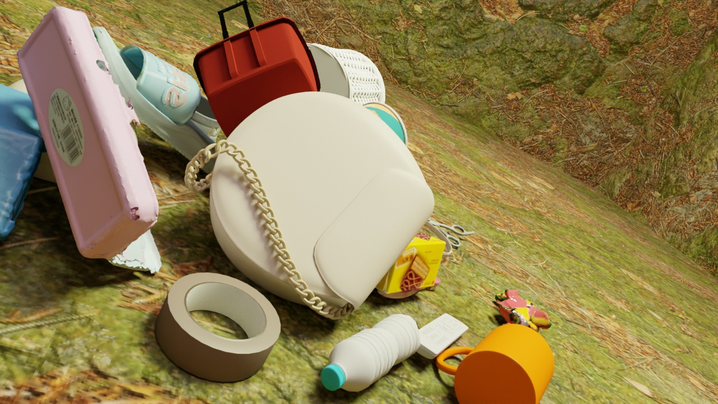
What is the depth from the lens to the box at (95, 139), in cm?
43.2
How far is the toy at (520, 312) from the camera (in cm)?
73.4
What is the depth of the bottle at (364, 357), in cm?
46.9
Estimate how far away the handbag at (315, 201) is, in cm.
52.8
